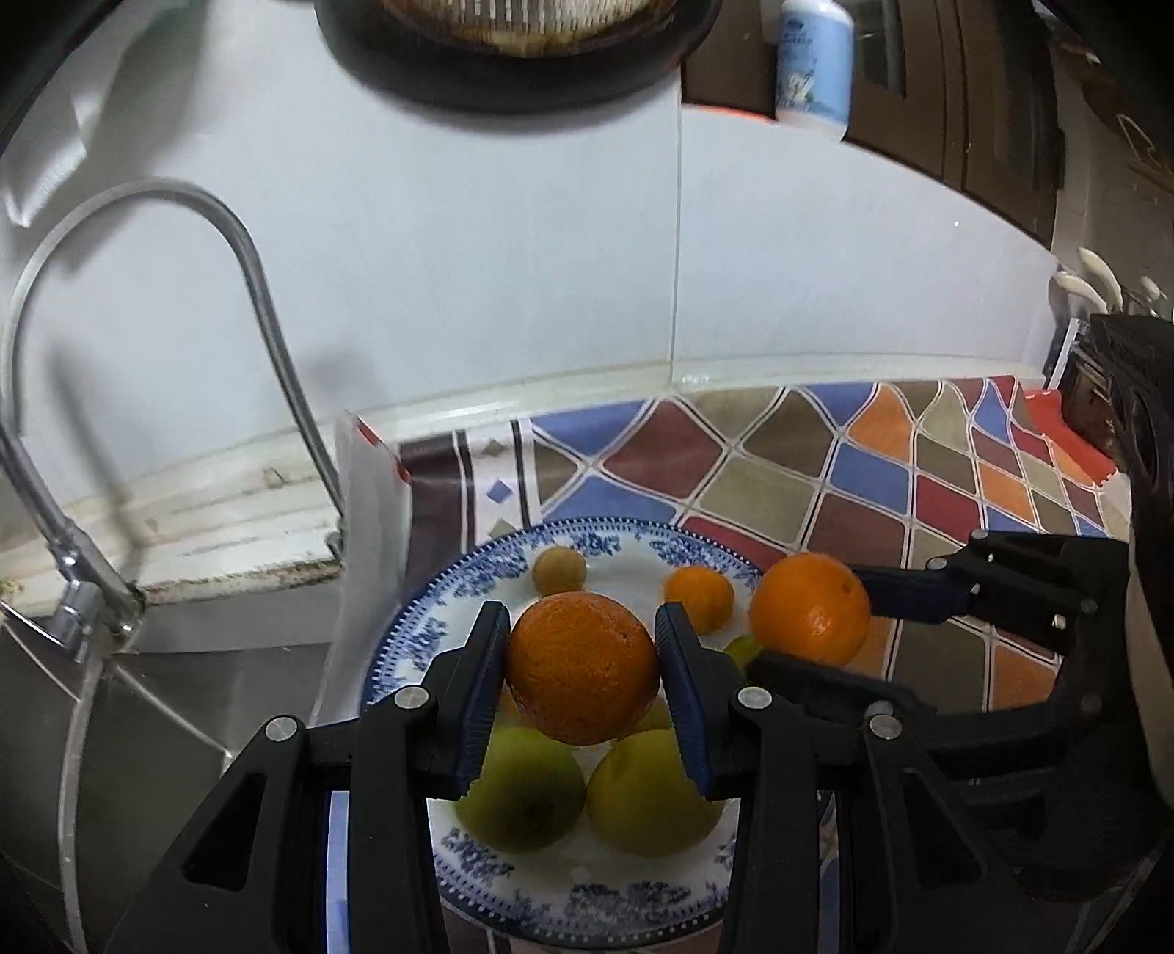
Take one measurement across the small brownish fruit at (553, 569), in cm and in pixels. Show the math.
True size ≈ 3.0 cm
Endpoints: (530, 574), (587, 564)
Apparent size = √((587 - 530)² + (574 - 564)²) = 58 px
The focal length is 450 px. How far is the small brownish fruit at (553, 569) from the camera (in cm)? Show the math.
Depth = focal length × true size / apparent size = 450 × 3.0 / 58 = 23.3 cm
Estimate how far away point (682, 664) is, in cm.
9.0
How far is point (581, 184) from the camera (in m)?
0.22
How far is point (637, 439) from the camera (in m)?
0.31
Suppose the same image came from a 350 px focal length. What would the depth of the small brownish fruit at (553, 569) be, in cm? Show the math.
Depth = focal length × true size / apparent size = 350 × 3.0 / 58 = 18.1 cm
